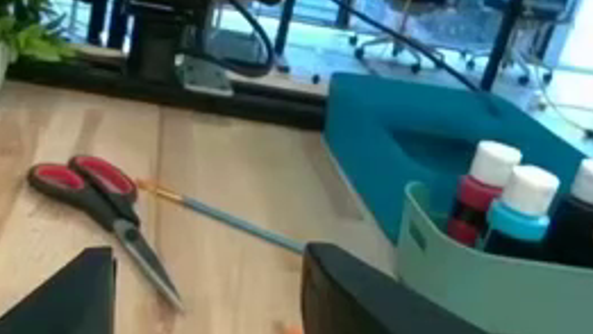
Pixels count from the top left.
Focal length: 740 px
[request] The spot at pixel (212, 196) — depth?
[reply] About 57.7 centimeters
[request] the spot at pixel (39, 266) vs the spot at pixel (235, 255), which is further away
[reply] The spot at pixel (235, 255)
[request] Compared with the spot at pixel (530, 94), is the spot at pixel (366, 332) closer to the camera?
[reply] Yes
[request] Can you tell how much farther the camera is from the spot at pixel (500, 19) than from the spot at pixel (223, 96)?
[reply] About 368.6 centimeters
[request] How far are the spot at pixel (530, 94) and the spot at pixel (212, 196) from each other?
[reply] About 421.7 centimeters
